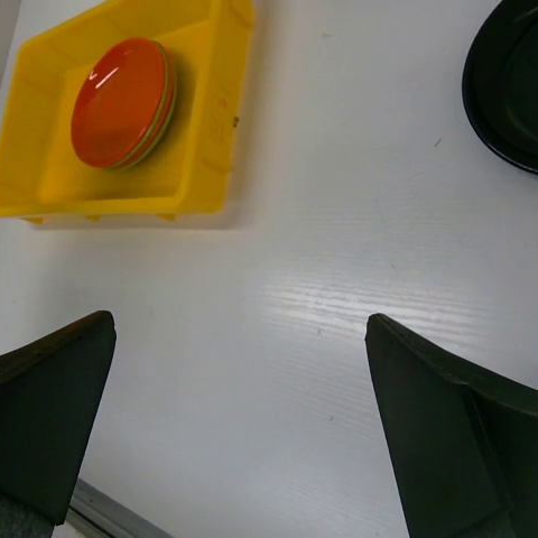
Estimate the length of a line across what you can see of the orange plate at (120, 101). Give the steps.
Physical size ~ 14.8 cm
Edges: (85, 161), (154, 43)
Apparent size = sqrt((154 - 85)**2 + (161 - 43)**2) = 137 px
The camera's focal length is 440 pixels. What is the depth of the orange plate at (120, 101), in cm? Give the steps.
Depth = focal length * physical size / apparent size = 440 * 14.8 / 137 = 47.5 cm
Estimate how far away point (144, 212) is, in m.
0.386
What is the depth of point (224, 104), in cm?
40.0
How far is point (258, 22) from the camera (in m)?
0.430
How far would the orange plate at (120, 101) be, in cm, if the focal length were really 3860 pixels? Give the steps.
Depth = focal length * physical size / apparent size = 3860 * 14.8 / 137 = 417.0 cm
